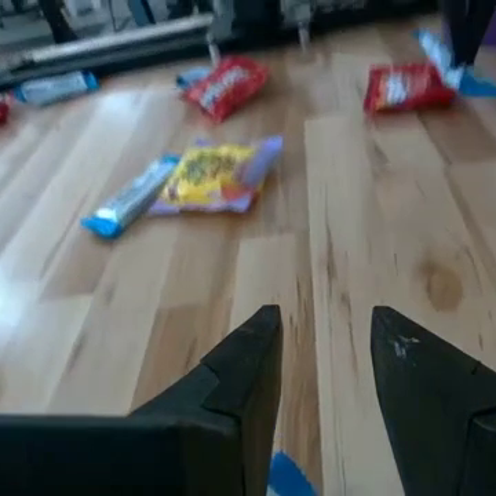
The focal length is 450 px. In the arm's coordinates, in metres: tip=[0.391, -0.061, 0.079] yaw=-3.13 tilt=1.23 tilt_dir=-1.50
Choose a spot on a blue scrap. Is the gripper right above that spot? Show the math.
Blue scrap: at (287, 474)
Going straight down, the gripper lands at: (361, 481)
Gap right in the image: about -0.024 m
Gap up in the image: about -0.003 m
Image right, in the arm's axes = (cos(yaw), sin(yaw)) = (cos(-3.13), sin(-3.13)) = (-1.000, -0.012)
Image up, in the arm's axes = (-sin(yaw), cos(yaw)) = (0.012, -1.000)
Move = gap right * image right + gap up * image up = -0.024 * (-1.000, -0.012) + (-0.003) * (0.012, -1.000) = (0.024, 0.003) m
Target = tip + move = (0.391, -0.061) + (0.024, 0.003) = (0.415, -0.058) m
Distance to move = sqrt(0.024^2 + 0.003^2) = 0.024 m
Lined up (within 0.02 m)? 0.024 >= 0.02, so no
